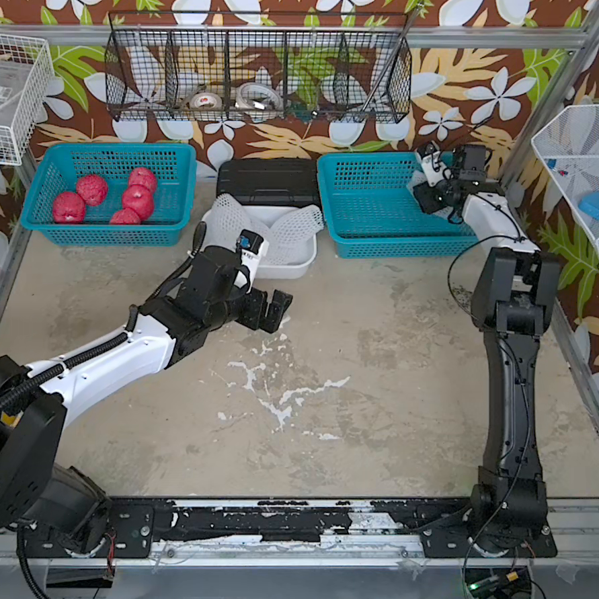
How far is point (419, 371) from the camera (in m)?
0.929
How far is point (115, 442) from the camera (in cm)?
84.5
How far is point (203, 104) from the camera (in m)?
0.979
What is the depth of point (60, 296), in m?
1.026
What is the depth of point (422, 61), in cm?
101.6
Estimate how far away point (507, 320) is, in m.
0.713
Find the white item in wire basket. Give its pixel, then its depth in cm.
(247, 93), 100.8 cm
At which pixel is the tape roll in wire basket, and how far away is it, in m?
(200, 100), 0.978 m
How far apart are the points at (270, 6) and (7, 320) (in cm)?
80.7
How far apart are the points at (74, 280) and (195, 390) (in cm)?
36.0
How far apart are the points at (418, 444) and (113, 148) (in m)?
0.884
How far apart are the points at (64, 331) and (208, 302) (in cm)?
45.3
